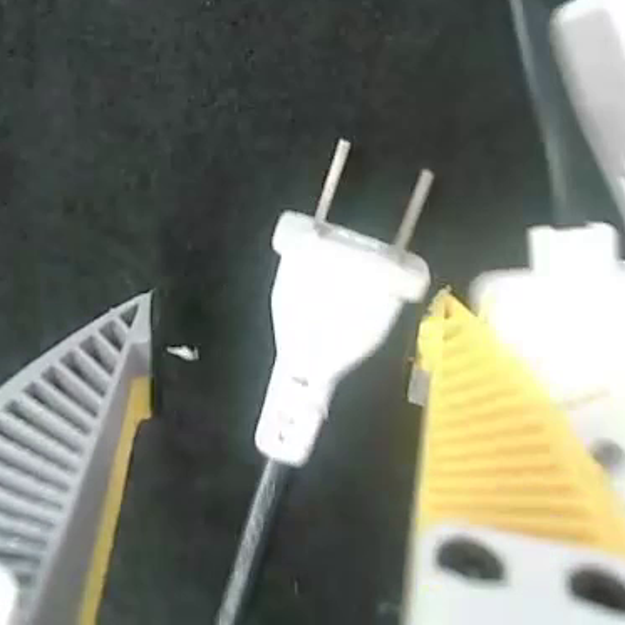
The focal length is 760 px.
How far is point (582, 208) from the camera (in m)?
0.116
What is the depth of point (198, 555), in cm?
14.1
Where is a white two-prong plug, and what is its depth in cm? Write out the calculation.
Pixel: (329, 299)
Opposite edges: (273, 299), (399, 310)
Size in the image = √((399 − 273)² + (310 − 299)²) = 126 px
Physical size ≈ 2.0 cm
Distance = focal length × physical size / size in the image = 760 × 2.0 / 126 = 12.1 cm
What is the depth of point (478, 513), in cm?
8.4
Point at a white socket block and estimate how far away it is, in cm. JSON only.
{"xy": [597, 376], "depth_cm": 10.2}
